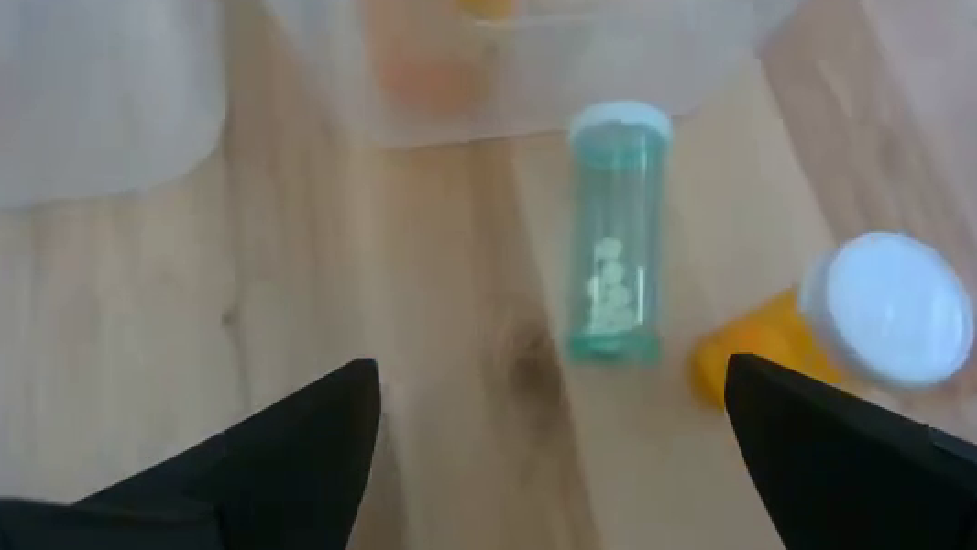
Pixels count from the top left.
A rope from the camera is just long enough to reach the white cap @ [886, 308]. Would it reach the small bottle @ [622, 132] too?
No.
Imagine showing someone this image flipped left-to-right; which object would they see farther right, the white cap @ [886, 308] or the small bottle @ [622, 132]?
The small bottle.
Camera's view: is rightward or leftward the way to push the white cap @ [886, 308] so it ends up touching the small bottle @ [622, 132]?
Leftward.
